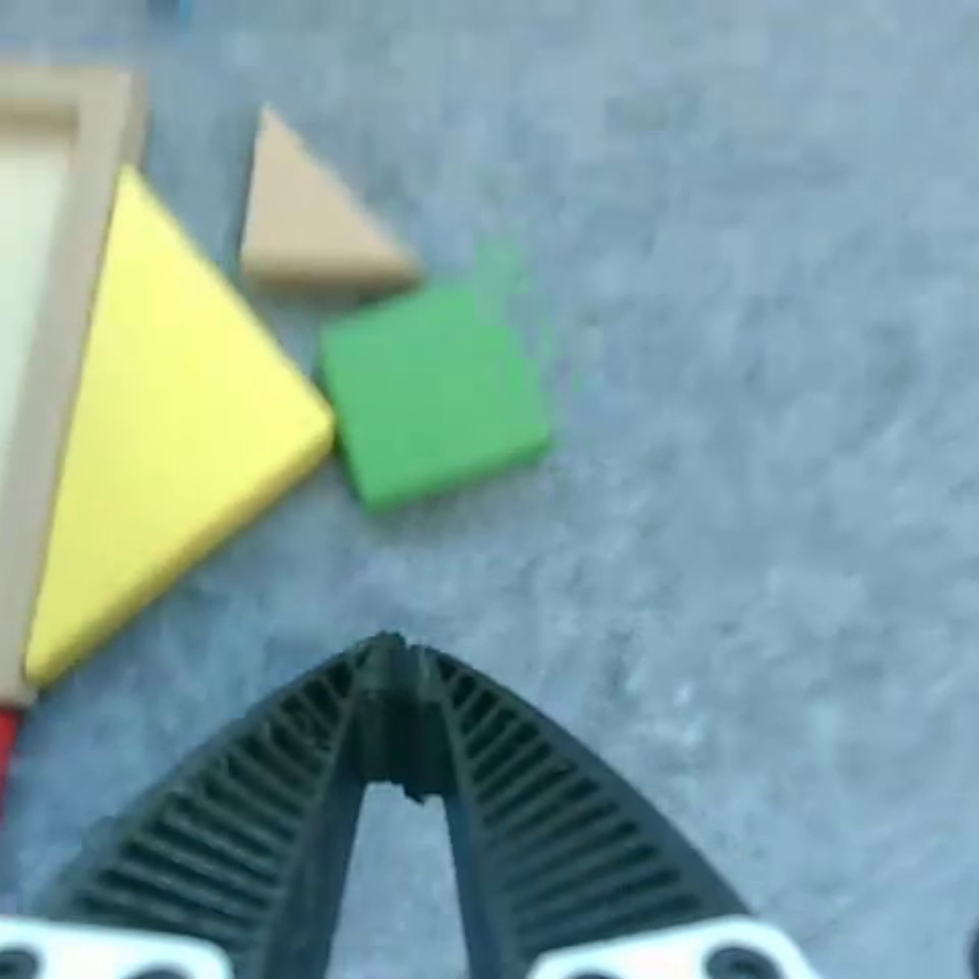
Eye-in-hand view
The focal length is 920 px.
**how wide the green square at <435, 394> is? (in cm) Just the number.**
3.6

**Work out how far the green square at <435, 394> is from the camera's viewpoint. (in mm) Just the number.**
163

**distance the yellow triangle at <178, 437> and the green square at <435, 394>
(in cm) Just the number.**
4.7

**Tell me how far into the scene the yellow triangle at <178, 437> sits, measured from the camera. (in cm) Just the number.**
16.4

